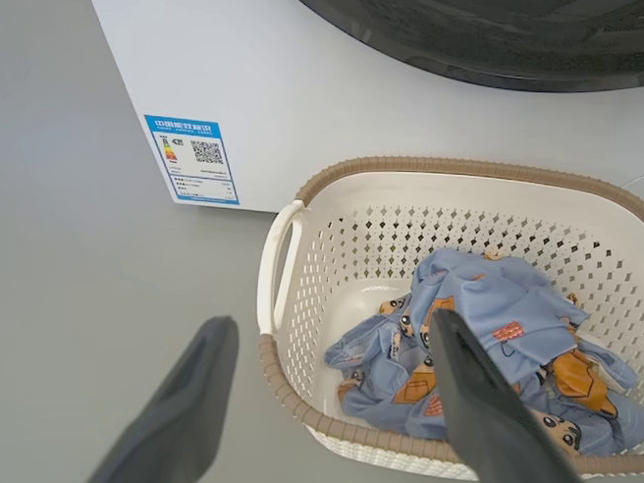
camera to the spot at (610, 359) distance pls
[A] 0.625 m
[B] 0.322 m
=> [B] 0.322 m
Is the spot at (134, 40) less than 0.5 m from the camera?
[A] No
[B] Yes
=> [B] Yes
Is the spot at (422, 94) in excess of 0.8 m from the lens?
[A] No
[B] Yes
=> [A] No
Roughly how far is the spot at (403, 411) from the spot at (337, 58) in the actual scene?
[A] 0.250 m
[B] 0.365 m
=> [A] 0.250 m
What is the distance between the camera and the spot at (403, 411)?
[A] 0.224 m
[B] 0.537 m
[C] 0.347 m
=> [C] 0.347 m
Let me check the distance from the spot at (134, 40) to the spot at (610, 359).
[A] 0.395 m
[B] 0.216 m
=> [A] 0.395 m
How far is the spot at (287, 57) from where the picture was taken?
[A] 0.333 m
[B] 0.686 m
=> [A] 0.333 m
